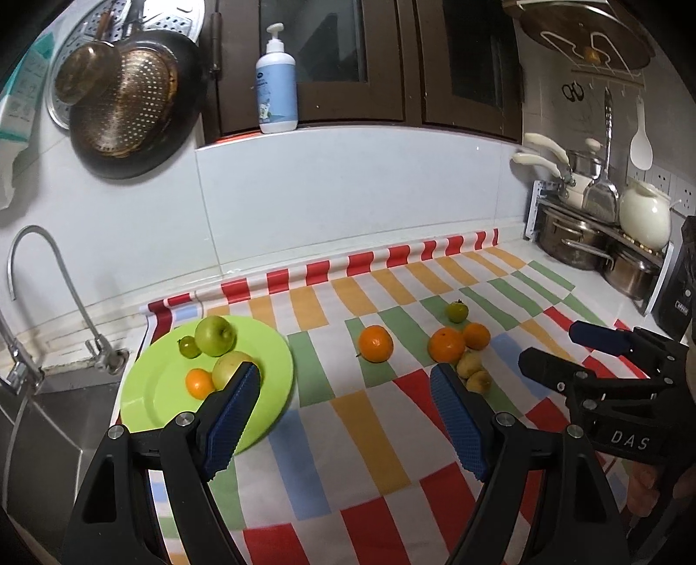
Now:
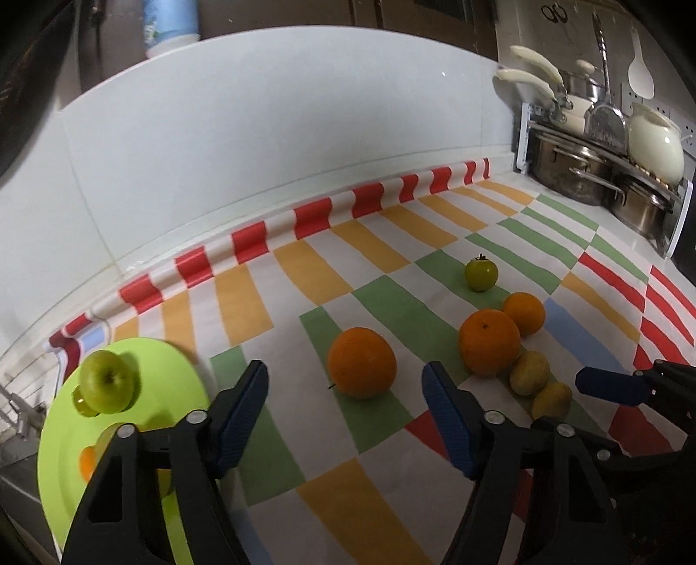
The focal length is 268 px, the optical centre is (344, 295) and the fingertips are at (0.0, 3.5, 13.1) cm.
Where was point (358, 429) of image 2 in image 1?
[367, 375]
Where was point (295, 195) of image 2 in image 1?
[351, 246]
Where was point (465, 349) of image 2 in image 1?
[430, 345]
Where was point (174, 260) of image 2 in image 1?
[266, 273]
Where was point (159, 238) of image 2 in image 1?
[256, 257]
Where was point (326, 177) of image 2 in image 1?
[373, 236]
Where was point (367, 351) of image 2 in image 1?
[377, 338]
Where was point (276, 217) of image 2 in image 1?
[337, 259]
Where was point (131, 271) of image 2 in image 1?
[230, 274]
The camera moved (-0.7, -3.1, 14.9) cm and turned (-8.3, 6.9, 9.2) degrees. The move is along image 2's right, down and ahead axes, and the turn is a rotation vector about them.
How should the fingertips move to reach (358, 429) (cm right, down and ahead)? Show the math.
Same point in image 1: (367, 375)
Lens distortion: small
With the camera's turn undone = (367, 375) rotated by (8.3, -6.9, -9.2) degrees = (344, 332)
Parallax in y = 332 - 429 = -97 px
Pixels from centre = 332 - 295 = 37 px
Depth = (focal length · move down - pixels from centre · move ahead) / parallax = (268 · (-3.1) - 37 · 14.9) / (-97) = (-830.8 - 551.3) / (-97) = -1382.1 / (-97) = 14.2 cm
Right of the camera ≈ 0.8 cm
Down from the camera ≈ 7.8 cm
Offset = (right, down, depth) - fingertips = (0.8, 7.8, 14.2) - (0.0, 3.5, 13.1) = (0.8, 4.3, 1.1) cm
Would closing now pinch that exact spot? no
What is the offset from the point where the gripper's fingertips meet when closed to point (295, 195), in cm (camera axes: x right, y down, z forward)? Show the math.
Same point in image 1: (351, 246)
Lens distortion: too large to triangulate
Depth ≈ 28.4 cm
Right of the camera ≈ -5.6 cm
Down from the camera ≈ -11.3 cm
Offset = (right, down, depth) - fingertips = (-5.6, -11.3, 28.4) - (0.0, 3.5, 13.1) = (-5.6, -14.8, 15.3) cm
Would closing now pinch that exact spot? no
